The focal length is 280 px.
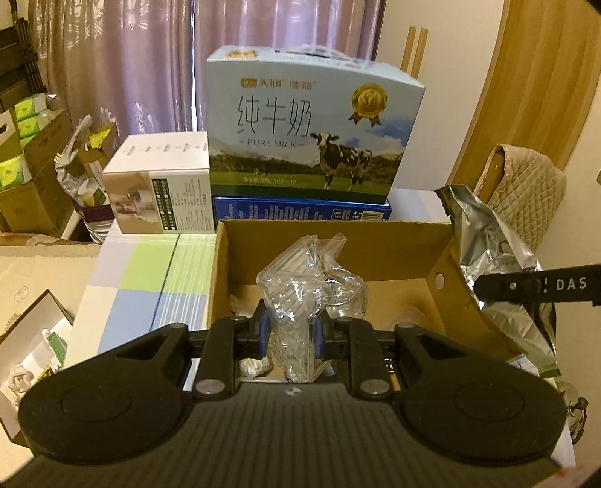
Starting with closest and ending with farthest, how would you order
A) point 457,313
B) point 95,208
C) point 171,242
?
1. point 457,313
2. point 171,242
3. point 95,208

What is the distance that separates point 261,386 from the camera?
6.1cm

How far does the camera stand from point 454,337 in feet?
1.19

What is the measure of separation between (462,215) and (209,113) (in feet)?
0.98

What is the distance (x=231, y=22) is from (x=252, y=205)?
1.09 m

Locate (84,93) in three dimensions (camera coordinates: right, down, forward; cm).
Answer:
(-115.7, -80.4, 100.7)

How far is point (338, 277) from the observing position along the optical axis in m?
0.15

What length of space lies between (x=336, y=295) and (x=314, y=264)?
21 mm

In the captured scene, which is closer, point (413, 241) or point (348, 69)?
point (348, 69)

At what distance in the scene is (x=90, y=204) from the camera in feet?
2.56

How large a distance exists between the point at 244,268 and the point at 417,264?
266mm

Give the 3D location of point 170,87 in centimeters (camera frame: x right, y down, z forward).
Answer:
(-63.8, -77.0, 112.2)

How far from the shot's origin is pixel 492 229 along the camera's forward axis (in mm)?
179

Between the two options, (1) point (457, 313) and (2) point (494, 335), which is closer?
(2) point (494, 335)

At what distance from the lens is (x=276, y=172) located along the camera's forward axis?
37.9 cm

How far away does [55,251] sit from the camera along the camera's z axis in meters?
0.68

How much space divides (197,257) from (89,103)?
139.7 cm

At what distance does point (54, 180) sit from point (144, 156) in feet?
2.45

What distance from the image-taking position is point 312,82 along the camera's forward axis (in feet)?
0.95

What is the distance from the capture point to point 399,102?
310 millimetres

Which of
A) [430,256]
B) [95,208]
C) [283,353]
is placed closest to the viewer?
[283,353]

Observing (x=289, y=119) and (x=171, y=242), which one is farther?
(x=171, y=242)

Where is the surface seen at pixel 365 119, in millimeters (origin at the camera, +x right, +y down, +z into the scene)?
(84, -159, 328)
